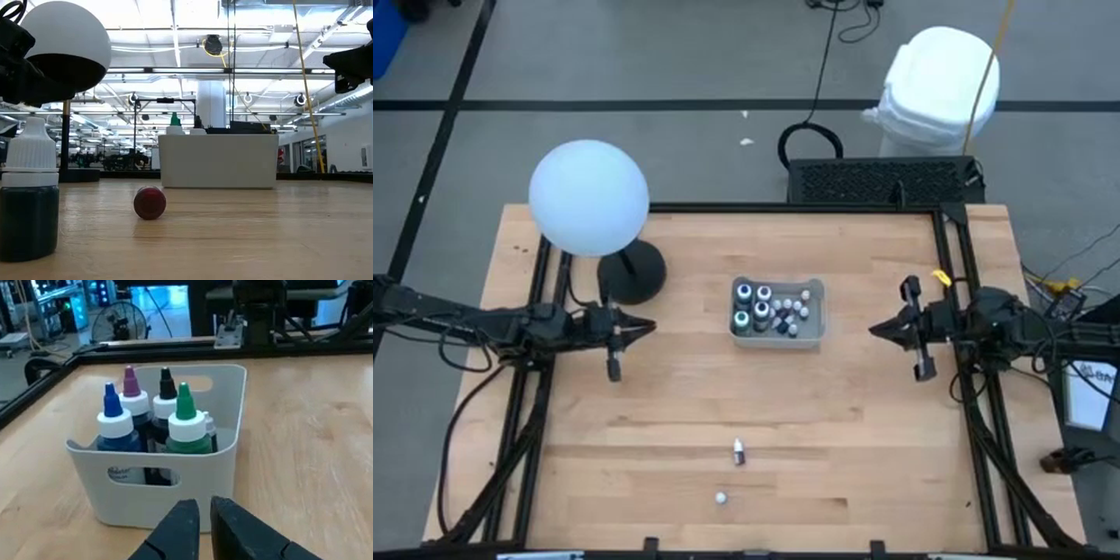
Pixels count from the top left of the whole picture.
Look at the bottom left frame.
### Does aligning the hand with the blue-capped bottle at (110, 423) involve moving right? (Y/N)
N

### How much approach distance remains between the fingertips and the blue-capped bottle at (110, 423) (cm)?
Approx. 16.8 cm.

